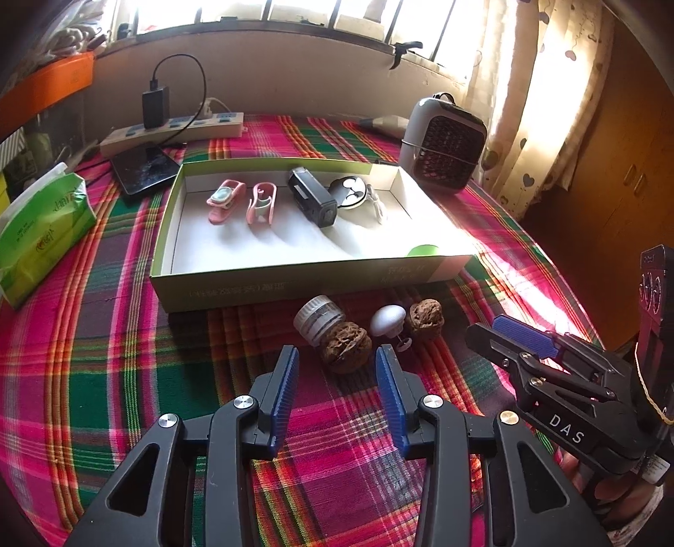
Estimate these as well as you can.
i need the depth for the spot at pixel (538, 413)
(Unit: inches) Leave out the unit.

3.2

Can you tell how far the spot at pixel (303, 315) is from the camera, in inches? Leave out the unit.

5.7

I'd like to know the distance between the spot at pixel (533, 229) and the spot at pixel (538, 413). (Unit: inches) Leave out the unit.

42.5

Need depth of the spot at pixel (254, 80) from the camera. (Unit: inches) Leave out the unit.

15.2

Which is farther from the spot the photo was taken from, the spot at pixel (326, 365) or the spot at pixel (533, 229)?

spot at pixel (533, 229)

the depth at the spot at pixel (149, 258), in inches? Leave out the unit.

6.6

